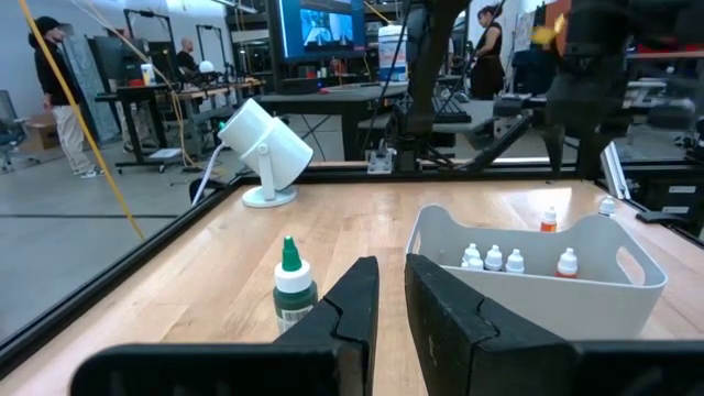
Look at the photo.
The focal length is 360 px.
- Which direction, right or left, would a camera pan that heads toward the white bin at (494, 261)?
= right
- In a 180-degree rotated copy of this photo, is the gripper to the right of the green-capped bottle at (292, 288)?
= no
- Seen from the wrist camera, if a straight sideways move brings the gripper against the green-capped bottle at (292, 288), which side of the green-capped bottle at (292, 288), left or right, stays untouched?
= left
- Which half of the photo should I crop off to remove the part of the white bin at (494, 261), left or right?
= right
